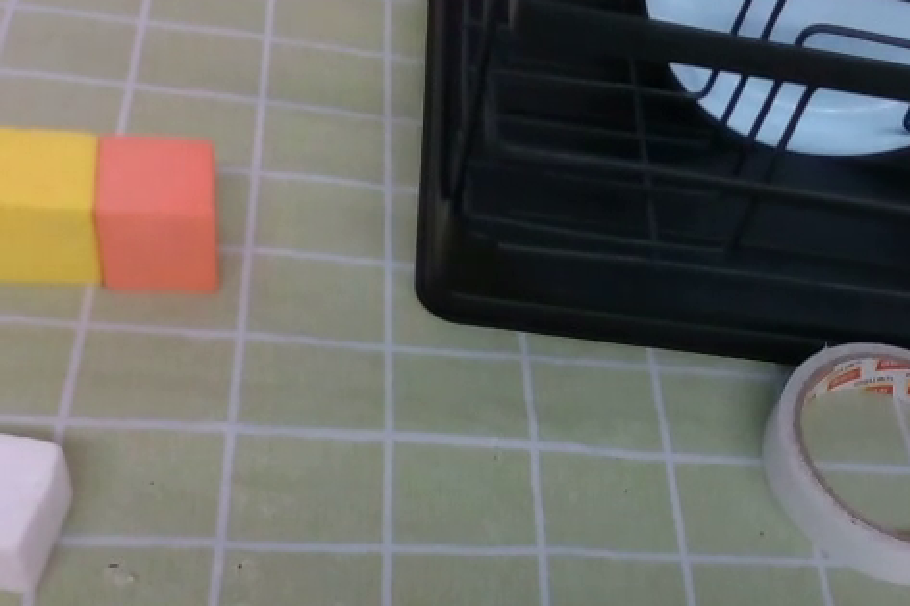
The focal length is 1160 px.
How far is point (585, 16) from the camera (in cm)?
33.3
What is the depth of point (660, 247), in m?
0.431
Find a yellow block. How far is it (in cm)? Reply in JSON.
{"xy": [49, 245], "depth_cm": 39.0}
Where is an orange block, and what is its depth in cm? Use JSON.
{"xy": [156, 197], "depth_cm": 38.8}
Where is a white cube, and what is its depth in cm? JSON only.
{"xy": [35, 491], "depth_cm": 32.6}
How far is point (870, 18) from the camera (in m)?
0.475
